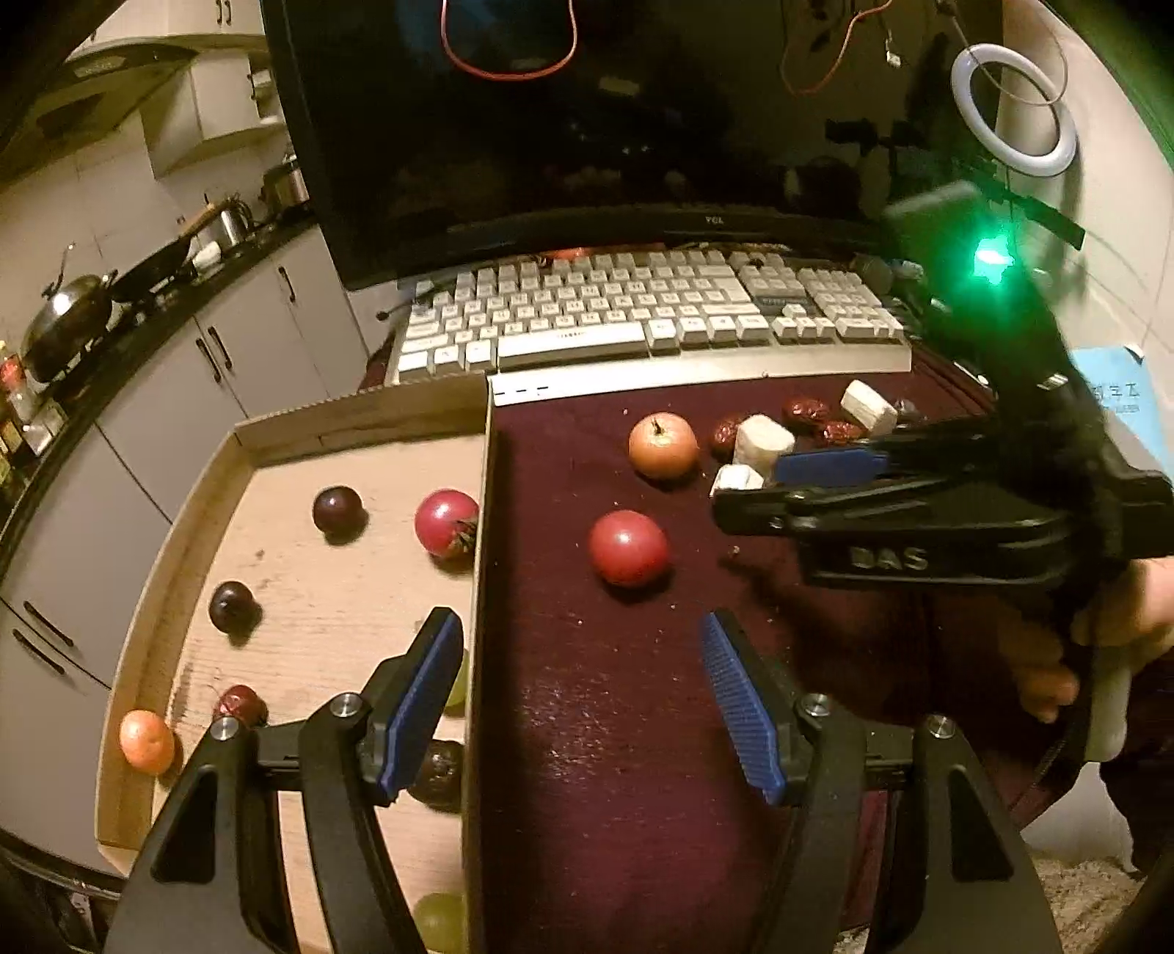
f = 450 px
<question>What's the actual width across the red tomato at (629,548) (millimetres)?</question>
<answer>It's about 31 millimetres across.</answer>
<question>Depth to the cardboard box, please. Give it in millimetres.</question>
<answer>Its depth is about 182 millimetres.</answer>
